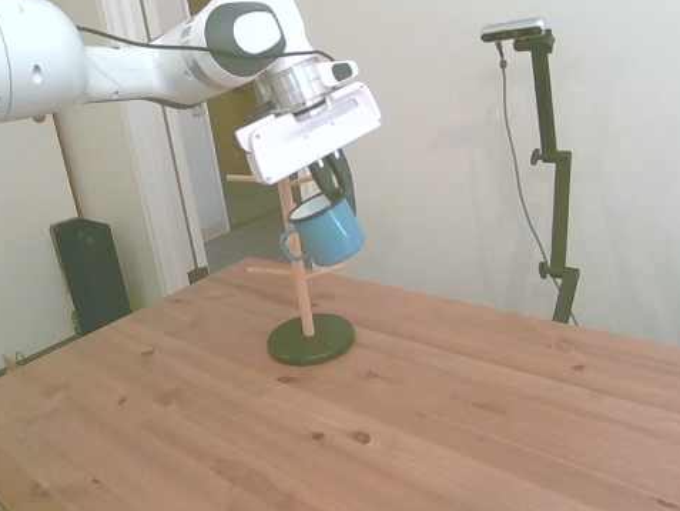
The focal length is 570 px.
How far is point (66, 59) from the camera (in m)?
0.486
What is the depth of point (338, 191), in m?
0.773
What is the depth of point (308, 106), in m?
0.728
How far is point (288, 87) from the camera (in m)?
0.707
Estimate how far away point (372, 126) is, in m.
0.787
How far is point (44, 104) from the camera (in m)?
0.494
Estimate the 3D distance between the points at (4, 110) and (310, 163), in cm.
37.5
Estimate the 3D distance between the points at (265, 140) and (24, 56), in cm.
30.8
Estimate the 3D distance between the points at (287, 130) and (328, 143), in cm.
6.1
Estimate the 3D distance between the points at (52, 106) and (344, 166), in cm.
38.2
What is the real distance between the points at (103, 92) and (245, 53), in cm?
16.4
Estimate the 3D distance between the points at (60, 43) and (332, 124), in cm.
36.2
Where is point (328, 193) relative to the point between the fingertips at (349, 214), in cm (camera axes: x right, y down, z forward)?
-3.0, -3.0, -1.6
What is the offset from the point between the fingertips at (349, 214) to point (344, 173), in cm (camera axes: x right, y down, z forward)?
-0.8, -5.7, -1.9
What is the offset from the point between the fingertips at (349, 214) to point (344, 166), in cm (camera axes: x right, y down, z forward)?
-0.8, -6.7, -1.9
